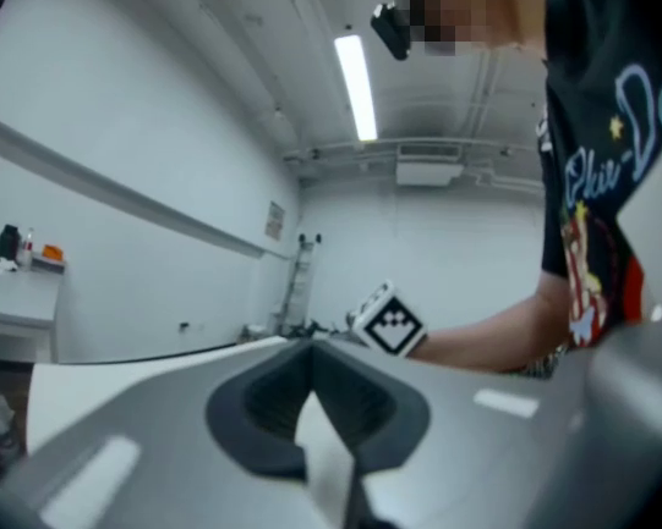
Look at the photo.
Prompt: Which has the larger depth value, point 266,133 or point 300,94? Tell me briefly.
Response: Checking point 266,133 against point 300,94, the farther from the camera turns out to be point 266,133.

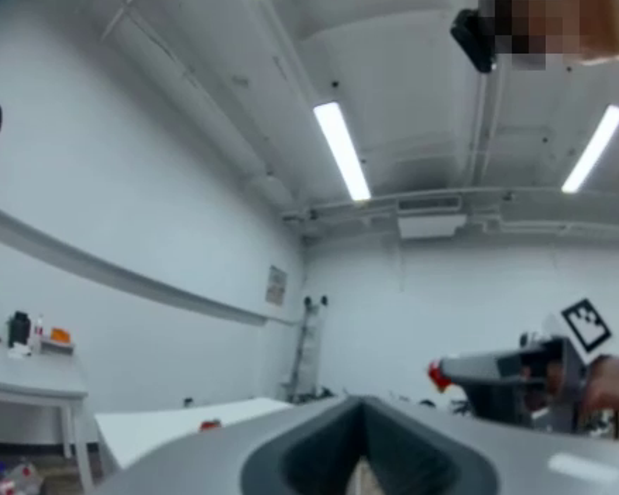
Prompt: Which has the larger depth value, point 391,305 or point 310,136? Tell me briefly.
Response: Checking point 391,305 against point 310,136, the farther from the camera turns out to be point 391,305.

